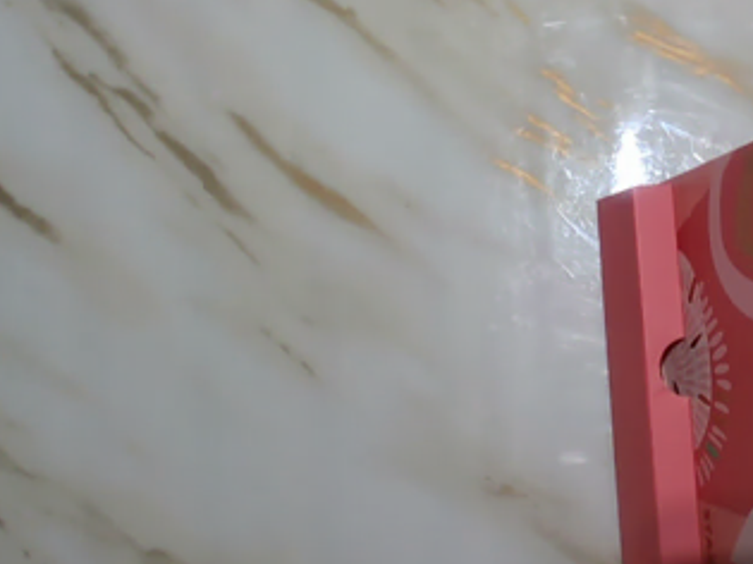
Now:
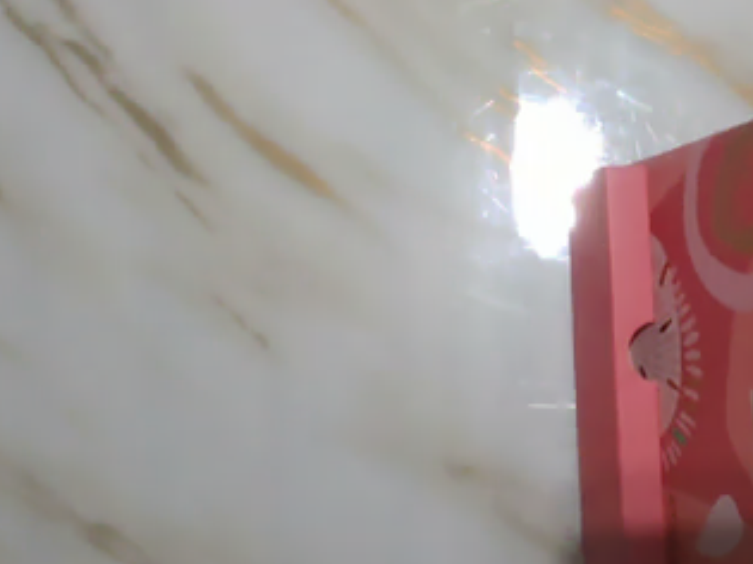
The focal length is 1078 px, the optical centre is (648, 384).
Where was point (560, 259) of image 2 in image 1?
[592, 279]
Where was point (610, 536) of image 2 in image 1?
[648, 550]
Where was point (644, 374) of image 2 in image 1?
[676, 389]
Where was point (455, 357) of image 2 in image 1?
[492, 378]
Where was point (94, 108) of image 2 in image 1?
[144, 150]
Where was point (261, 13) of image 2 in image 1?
[299, 52]
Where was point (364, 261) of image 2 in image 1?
[402, 288]
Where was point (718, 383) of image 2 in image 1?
[746, 395]
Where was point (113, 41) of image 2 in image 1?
[161, 86]
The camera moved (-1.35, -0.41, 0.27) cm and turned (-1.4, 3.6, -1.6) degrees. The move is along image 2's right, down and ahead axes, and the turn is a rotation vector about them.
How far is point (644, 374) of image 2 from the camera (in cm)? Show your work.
In image 1: (676, 389)
Lens distortion: small
With the camera's turn undone = (676, 389) rotated by (1.4, -3.6, 1.6) degrees = (608, 362)
Shift in x = 608 − 644 = -36 px
Pixels from centre = 608 − 648 = -40 px
Depth = (focal length × move right − pixels from centre × move ahead) ÷ shift = (1078 × (-1.35) − (-40) × 0.27) ÷ (-36) = (-1455.3 − (-10.8)) ÷ (-36) = -1444.5 ÷ (-36) = 40.1 cm
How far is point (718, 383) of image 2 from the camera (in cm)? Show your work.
In image 1: (746, 395)
Lens distortion: small
With the camera's turn undone = (746, 395) rotated by (1.4, -3.6, 1.6) degrees = (678, 370)
Shift in x = 678 − 718 = -40 px
Pixels from centre = 678 − 648 = 30 px
Depth = (focal length × move right − pixels from centre × move ahead) ÷ shift = (1078 × (-1.35) − 30 × 0.27) ÷ (-40) = (-1455.3 − 8.1) ÷ (-40) = -1463.4 ÷ (-40) = 36.6 cm
